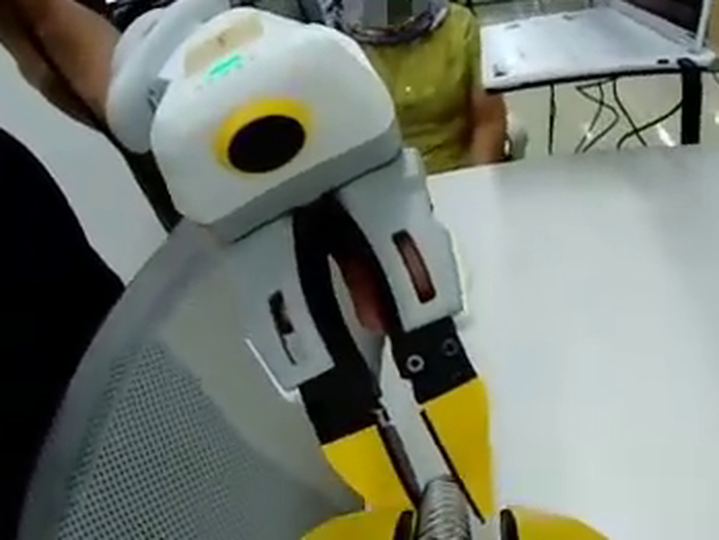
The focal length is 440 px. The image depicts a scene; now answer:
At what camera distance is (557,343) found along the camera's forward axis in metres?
0.29

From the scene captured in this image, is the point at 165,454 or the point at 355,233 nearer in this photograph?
the point at 355,233

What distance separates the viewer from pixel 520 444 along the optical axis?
245mm

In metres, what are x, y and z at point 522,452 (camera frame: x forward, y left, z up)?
(0.240, -0.099, -0.113)

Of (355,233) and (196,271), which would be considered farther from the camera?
(196,271)

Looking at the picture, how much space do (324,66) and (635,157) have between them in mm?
506

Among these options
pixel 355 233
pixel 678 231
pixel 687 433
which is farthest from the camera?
pixel 678 231

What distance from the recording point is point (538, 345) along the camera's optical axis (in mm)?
299

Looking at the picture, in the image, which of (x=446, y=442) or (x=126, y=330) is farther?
(x=126, y=330)

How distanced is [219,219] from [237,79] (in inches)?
2.02

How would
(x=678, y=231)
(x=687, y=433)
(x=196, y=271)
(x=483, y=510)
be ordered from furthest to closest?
(x=678, y=231), (x=196, y=271), (x=687, y=433), (x=483, y=510)

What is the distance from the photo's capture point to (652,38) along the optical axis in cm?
38.7

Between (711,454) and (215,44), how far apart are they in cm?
31.4

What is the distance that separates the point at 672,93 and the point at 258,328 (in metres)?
3.23

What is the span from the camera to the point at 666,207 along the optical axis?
36.8 cm

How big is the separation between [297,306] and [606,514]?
20.3 cm

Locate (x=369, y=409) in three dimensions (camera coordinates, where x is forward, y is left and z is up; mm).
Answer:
(134, -2, -44)

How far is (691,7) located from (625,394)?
0.41 meters

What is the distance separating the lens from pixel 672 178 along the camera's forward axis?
0.40 metres

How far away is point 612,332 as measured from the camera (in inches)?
11.10

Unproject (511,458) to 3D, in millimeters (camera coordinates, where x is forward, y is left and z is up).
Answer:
(239, -92, -116)

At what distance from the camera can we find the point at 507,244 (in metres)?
0.40

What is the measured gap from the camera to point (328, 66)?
0.11 metres
